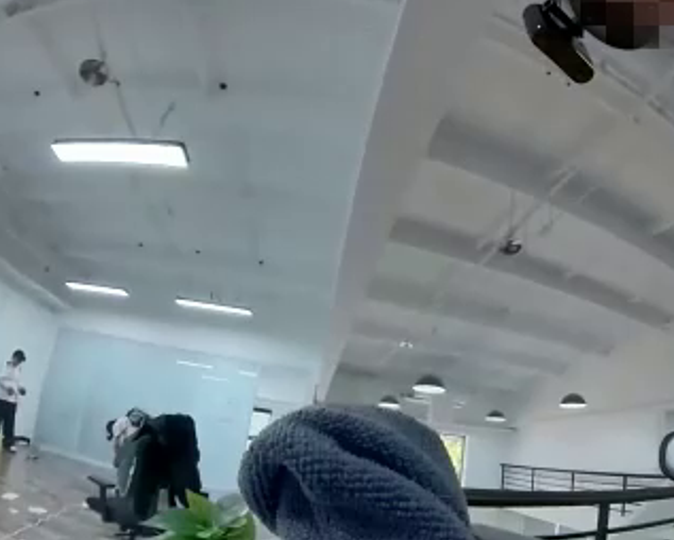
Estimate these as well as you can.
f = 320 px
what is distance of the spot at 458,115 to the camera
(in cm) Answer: Looks like 255.7 cm.
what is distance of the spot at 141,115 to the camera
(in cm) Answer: Looks like 307.9 cm.
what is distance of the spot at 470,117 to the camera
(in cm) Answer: Looks like 254.1 cm.
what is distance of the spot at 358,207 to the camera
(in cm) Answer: Looks like 152.0 cm.
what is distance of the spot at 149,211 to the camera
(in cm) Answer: Looks like 448.7 cm.
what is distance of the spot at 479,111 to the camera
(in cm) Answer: Looks like 246.4 cm.
